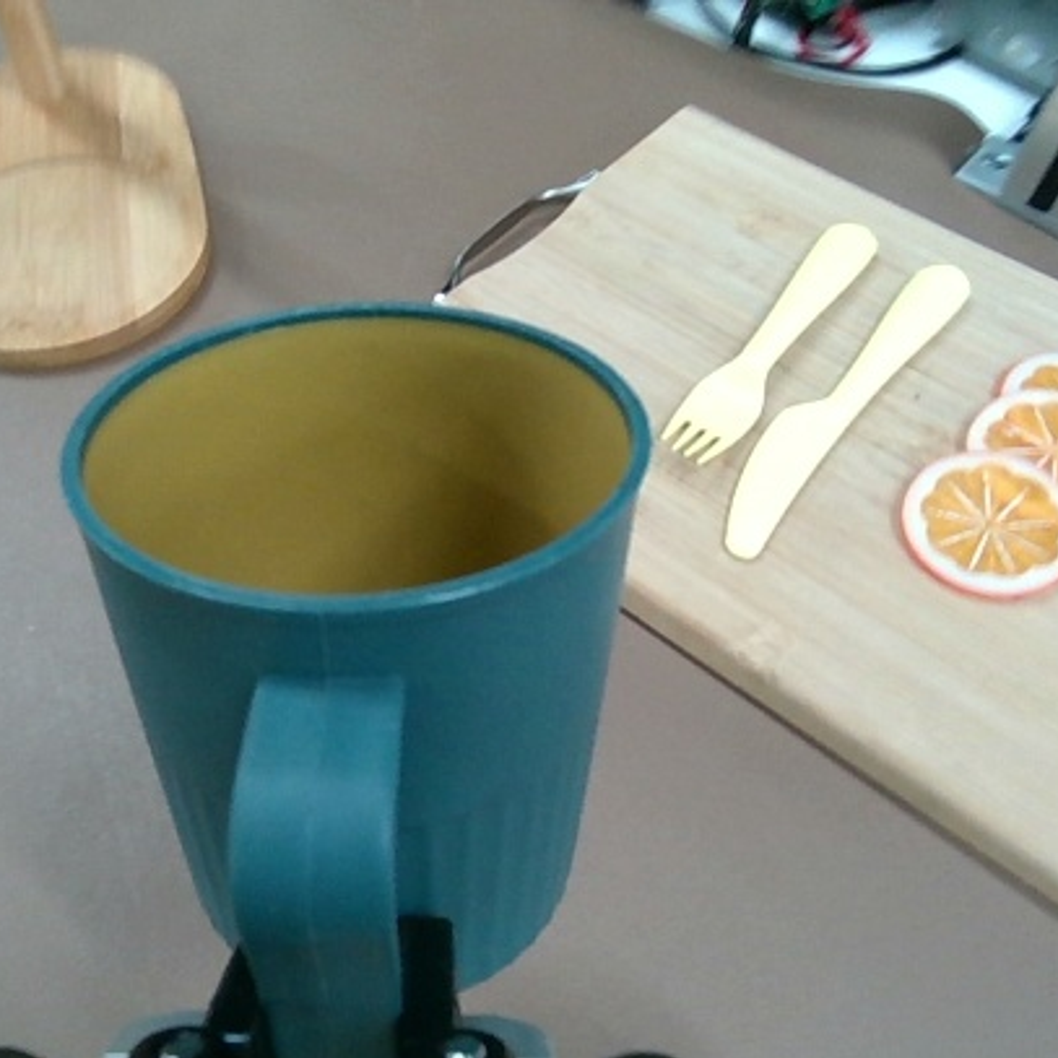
1. How far should the jaws open to grab the cup at (357, 508) (cm)? Answer in JSON.
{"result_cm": 6.5}
2. The length of the cup at (357, 508) is what (cm)? Answer in JSON.
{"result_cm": 10.5}
3. From where this photo was taken, how far away is the cup at (357, 508) (cm)? Answer in JSON.
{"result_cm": 16.8}
